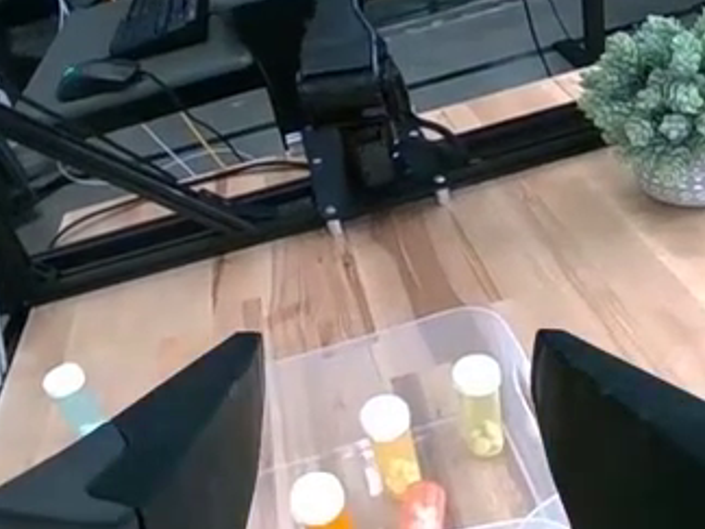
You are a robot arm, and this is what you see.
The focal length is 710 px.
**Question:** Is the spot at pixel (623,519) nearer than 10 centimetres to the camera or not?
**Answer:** Yes

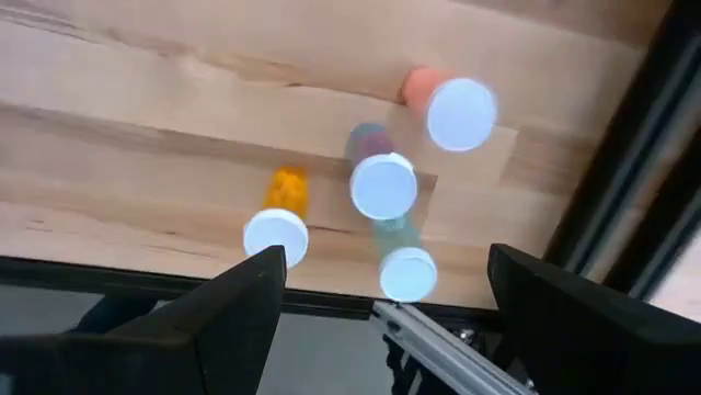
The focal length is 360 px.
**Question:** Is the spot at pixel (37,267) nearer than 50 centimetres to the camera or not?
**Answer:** Yes

